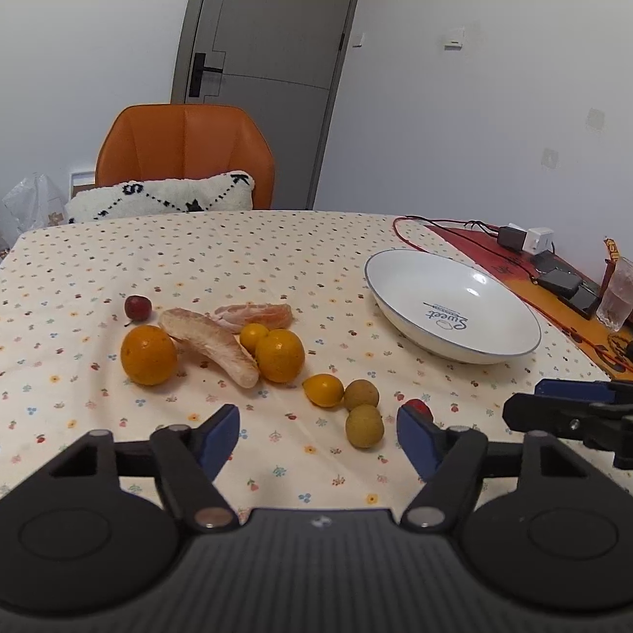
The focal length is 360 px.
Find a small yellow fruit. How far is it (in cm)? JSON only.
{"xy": [323, 390], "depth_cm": 25.3}
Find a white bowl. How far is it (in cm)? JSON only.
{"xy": [447, 306], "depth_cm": 41.9}
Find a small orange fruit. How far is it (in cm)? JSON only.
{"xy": [147, 354], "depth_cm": 22.5}
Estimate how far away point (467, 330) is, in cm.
38.3
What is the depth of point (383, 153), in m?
1.511
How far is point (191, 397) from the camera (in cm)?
24.3
